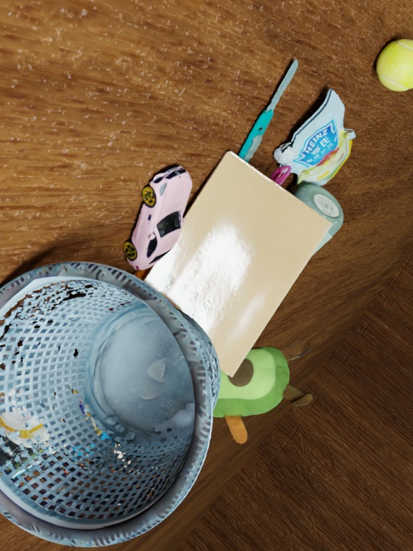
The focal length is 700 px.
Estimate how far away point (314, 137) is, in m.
0.90
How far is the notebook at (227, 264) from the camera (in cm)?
77.1
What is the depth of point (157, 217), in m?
0.68
